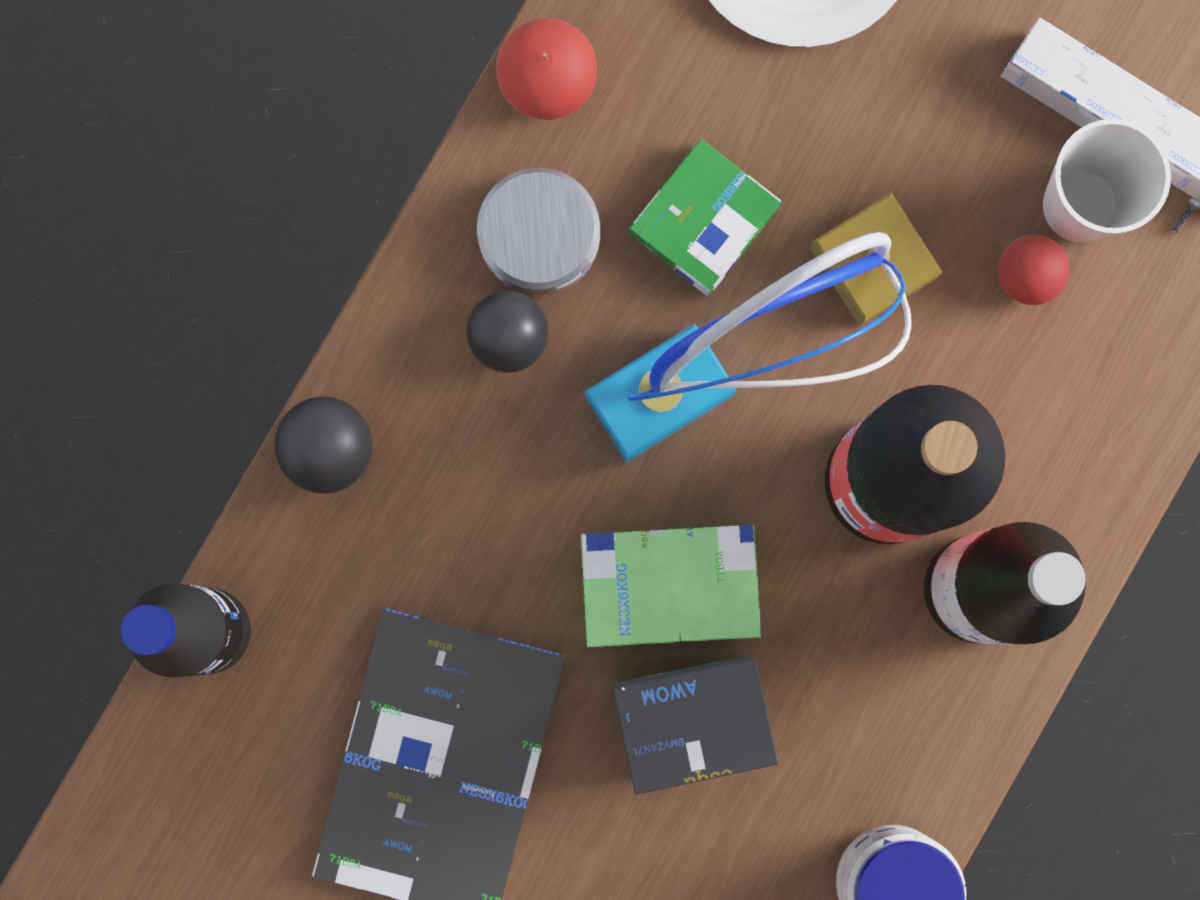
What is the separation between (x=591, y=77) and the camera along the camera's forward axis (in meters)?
1.682

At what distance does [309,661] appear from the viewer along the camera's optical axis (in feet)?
5.566

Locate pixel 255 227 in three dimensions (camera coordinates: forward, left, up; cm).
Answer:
(246.6, 34.8, 22.5)

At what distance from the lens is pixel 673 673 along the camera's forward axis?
1609mm

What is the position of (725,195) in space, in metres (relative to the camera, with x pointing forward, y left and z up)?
(1.695, -0.087, 0.176)

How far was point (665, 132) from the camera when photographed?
1725 mm

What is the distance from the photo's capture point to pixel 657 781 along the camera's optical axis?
5.031 feet

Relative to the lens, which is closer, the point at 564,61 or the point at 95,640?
the point at 564,61

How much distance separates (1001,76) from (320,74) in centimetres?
94.9

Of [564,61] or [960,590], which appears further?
[564,61]

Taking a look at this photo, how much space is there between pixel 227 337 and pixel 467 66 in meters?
0.366

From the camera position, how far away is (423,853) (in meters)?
1.674

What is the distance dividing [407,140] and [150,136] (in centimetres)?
26.0

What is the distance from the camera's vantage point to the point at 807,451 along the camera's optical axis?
1.708m

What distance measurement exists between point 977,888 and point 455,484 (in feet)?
3.106

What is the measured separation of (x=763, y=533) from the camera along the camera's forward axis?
67.06 inches

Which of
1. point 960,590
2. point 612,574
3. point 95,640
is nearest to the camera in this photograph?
point 960,590
